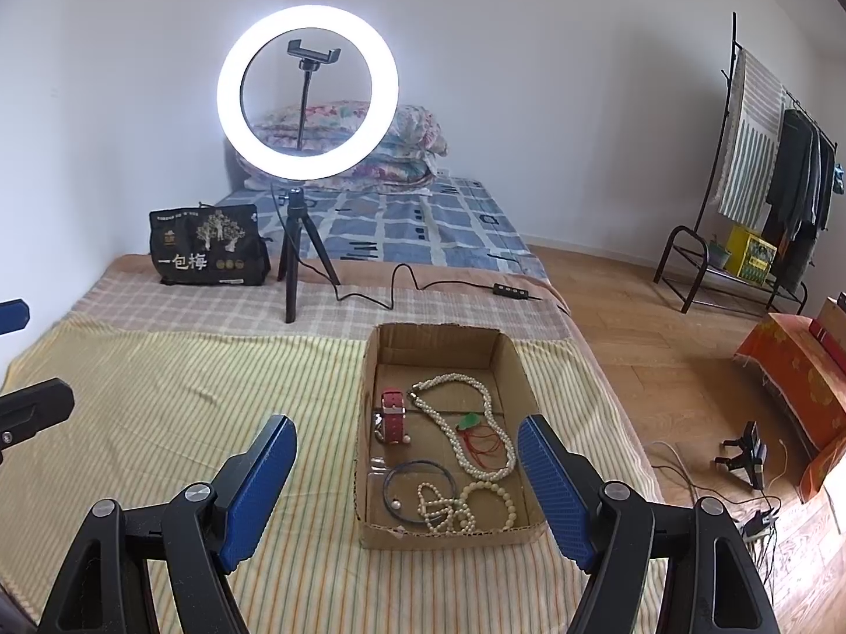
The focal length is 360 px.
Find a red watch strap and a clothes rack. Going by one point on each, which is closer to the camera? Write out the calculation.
Red watch strap: at (393, 401), depth ≈ 34.0 cm
Clothes rack: at (691, 259), depth ≈ 141.3 cm
Compare the depths: 34.0 < 141.3
Closer to the camera: red watch strap
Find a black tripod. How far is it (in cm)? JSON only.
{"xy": [312, 59], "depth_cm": 35.4}
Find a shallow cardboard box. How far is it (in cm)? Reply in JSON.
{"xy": [403, 354], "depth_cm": 45.6}
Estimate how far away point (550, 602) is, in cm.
22.6
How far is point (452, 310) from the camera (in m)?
0.59
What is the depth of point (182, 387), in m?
0.39
